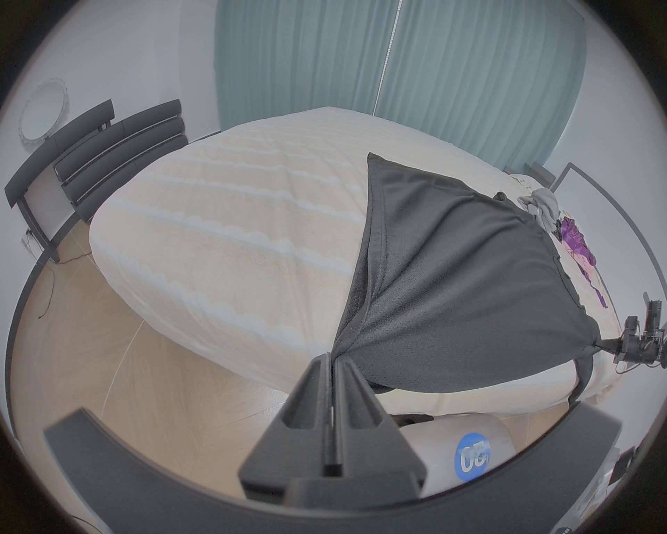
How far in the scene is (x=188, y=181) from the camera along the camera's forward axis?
0.22 meters

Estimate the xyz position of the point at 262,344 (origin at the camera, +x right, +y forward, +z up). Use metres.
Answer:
(-0.057, 0.132, -0.062)

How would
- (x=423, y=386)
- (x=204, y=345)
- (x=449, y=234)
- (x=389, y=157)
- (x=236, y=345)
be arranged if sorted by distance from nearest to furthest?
(x=423, y=386)
(x=236, y=345)
(x=204, y=345)
(x=449, y=234)
(x=389, y=157)

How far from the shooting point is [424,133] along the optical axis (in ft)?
3.09

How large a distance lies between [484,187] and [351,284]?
1.965 feet

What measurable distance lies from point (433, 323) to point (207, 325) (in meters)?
0.20

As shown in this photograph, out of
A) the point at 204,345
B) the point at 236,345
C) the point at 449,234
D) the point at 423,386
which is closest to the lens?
the point at 423,386

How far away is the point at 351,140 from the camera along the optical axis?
0.43 metres

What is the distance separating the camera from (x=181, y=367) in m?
0.38

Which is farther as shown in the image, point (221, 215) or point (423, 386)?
point (221, 215)

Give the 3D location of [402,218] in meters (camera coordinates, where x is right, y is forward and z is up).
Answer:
(0.086, 0.213, 0.060)

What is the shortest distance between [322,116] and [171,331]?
926 millimetres

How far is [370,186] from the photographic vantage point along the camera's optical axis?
0.26m

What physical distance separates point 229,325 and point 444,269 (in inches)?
8.20

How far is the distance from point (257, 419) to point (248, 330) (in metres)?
0.42

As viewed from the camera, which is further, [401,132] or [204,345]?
[401,132]

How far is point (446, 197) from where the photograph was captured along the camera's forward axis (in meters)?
0.27

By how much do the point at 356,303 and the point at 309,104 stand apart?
6.007ft

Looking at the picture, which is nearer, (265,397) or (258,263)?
(258,263)

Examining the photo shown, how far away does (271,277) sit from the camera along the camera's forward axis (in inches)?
5.85

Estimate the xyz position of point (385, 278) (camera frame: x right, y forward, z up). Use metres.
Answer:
(0.045, 0.153, -0.010)

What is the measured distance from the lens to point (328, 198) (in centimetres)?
22.7

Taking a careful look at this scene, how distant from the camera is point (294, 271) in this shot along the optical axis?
0.16 meters
